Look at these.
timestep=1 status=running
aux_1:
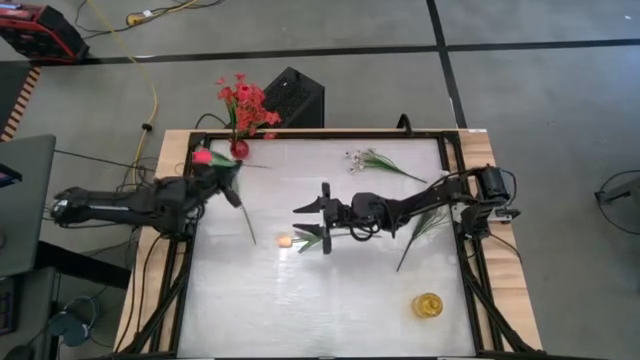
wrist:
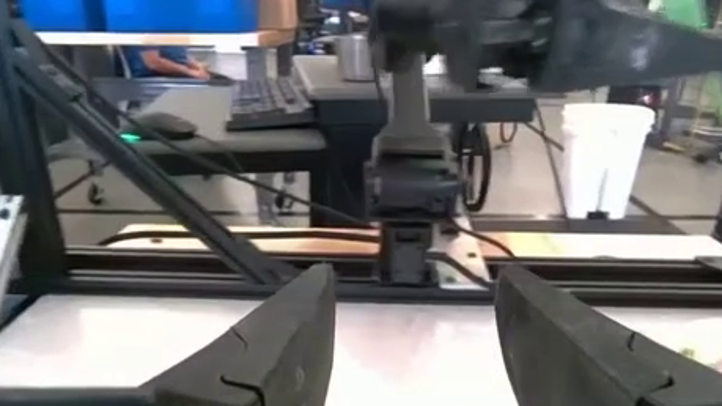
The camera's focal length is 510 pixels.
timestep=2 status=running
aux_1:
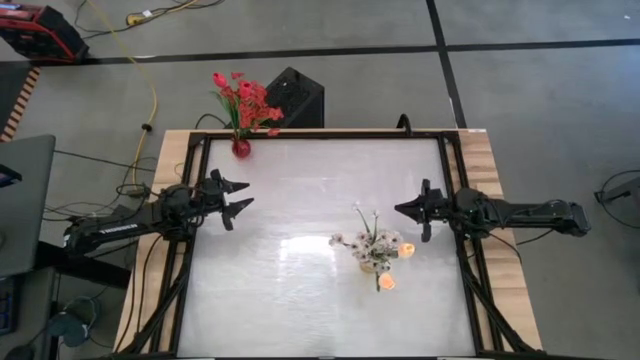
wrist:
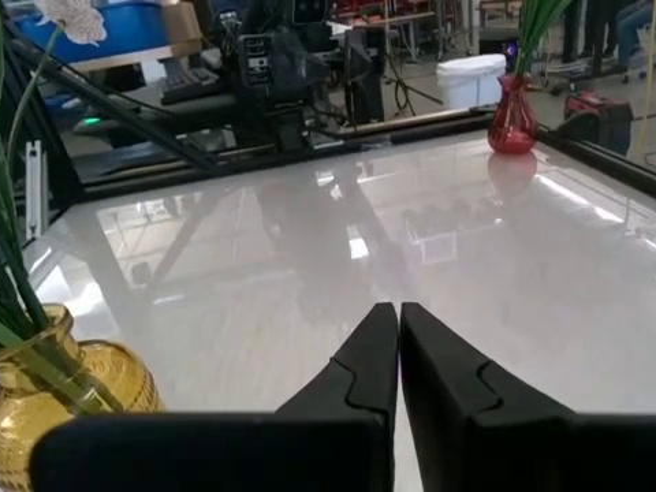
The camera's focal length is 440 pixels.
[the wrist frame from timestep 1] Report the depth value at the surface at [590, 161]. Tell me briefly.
Approximately 2927 millimetres.
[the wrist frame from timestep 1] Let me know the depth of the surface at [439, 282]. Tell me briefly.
About 503 millimetres from the camera.
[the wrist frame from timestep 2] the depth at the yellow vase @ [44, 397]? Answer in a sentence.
It's 170 millimetres away.
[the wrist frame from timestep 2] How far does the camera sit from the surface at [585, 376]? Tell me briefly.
Somewhere near 258 millimetres.
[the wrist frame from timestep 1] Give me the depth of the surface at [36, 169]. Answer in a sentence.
The depth is 469 millimetres.
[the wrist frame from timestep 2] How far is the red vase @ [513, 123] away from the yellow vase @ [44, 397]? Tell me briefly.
approx 603 millimetres
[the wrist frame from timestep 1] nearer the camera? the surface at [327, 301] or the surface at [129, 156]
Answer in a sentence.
The surface at [327, 301] is in front.
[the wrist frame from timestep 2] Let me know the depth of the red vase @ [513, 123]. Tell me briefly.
About 595 millimetres from the camera.
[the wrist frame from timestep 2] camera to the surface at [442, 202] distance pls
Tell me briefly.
Approximately 498 millimetres.
